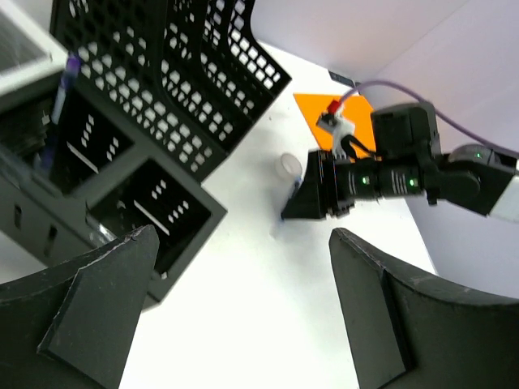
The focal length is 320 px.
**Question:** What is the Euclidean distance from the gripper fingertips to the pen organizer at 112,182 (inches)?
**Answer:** 5.9 inches

